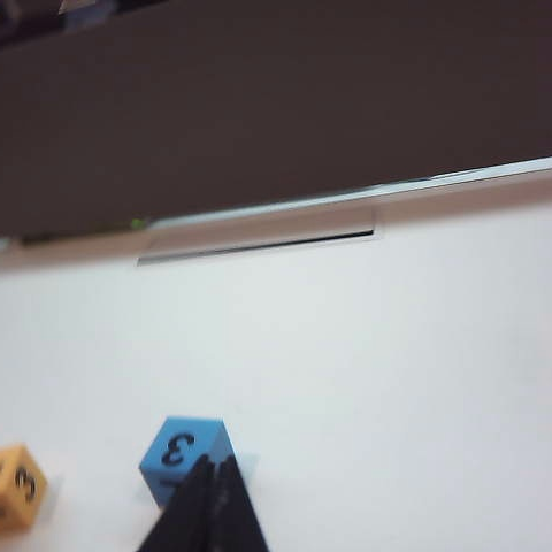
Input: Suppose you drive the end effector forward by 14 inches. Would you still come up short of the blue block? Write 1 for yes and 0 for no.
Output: 0
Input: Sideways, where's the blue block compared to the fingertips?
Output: left 2.3 inches
